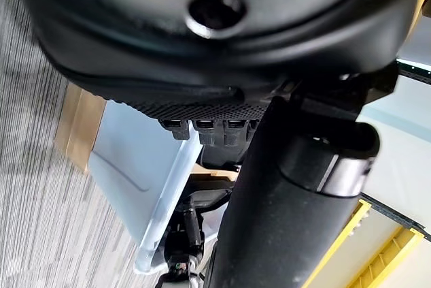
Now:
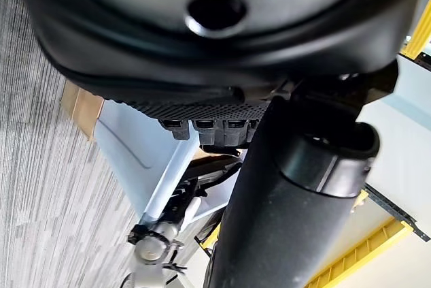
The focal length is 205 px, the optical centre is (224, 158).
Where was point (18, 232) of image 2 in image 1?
[9, 284]
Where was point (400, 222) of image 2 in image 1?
[409, 230]
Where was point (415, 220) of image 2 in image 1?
[424, 227]
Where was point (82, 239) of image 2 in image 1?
[78, 287]
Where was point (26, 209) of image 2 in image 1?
[17, 257]
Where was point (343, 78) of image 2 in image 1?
on the gripper
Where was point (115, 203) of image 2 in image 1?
[113, 242]
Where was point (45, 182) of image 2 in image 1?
[38, 226]
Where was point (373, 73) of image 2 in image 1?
on the gripper
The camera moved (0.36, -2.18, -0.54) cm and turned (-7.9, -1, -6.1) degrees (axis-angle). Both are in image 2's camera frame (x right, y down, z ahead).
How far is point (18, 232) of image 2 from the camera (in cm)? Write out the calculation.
Match in image 1: (9, 284)
Lens distortion: too large to triangulate
Depth ≈ 76.3 cm
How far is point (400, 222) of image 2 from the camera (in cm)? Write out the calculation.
Match in image 1: (409, 230)
Lens distortion: small
Without the rotation = (409, 230) rotated by (7.9, 1, 6.1) degrees = (400, 219)
Shift in y = 219 − 222 = -3 px, too small to triangulate
Depth ≈ 163.4 cm
